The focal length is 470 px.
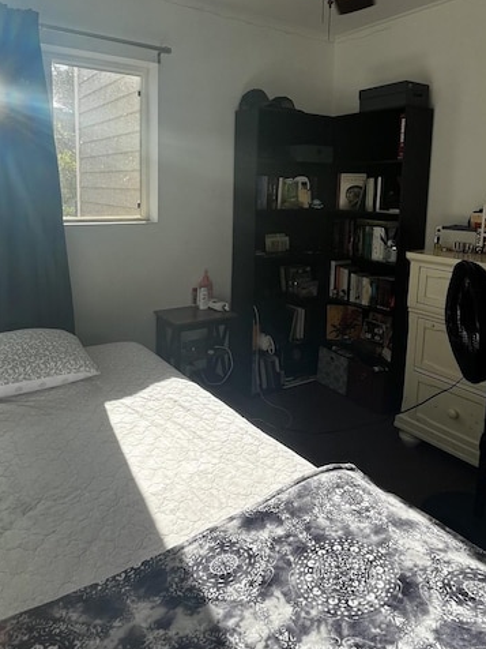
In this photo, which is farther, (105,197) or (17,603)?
(105,197)

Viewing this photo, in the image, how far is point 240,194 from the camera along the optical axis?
119 inches

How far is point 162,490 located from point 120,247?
168 centimetres

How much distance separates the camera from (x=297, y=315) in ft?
11.2

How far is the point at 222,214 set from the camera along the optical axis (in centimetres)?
303

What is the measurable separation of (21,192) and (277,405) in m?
1.95

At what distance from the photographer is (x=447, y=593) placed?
1058mm

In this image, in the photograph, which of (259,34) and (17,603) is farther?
(259,34)

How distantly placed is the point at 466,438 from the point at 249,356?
1.30 meters

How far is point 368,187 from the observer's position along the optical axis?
3.13 m

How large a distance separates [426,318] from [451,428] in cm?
57

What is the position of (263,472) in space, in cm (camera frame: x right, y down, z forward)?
(6, 42, 147)

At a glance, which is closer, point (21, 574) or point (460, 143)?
point (21, 574)

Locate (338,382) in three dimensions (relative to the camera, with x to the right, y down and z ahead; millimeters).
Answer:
(648, 361, 3363)

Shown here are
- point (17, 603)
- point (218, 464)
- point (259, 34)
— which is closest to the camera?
point (17, 603)

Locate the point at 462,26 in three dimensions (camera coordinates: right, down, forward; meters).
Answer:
(1.24, -1.70, 2.50)

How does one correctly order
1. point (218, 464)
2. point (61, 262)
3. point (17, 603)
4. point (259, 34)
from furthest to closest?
point (259, 34)
point (61, 262)
point (218, 464)
point (17, 603)

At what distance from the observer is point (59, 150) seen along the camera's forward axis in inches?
97.0

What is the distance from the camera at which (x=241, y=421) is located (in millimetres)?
1752

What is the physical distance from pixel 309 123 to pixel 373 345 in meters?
1.56

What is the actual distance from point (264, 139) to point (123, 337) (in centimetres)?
155

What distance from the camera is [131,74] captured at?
2566 millimetres

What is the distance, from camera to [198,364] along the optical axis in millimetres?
2934
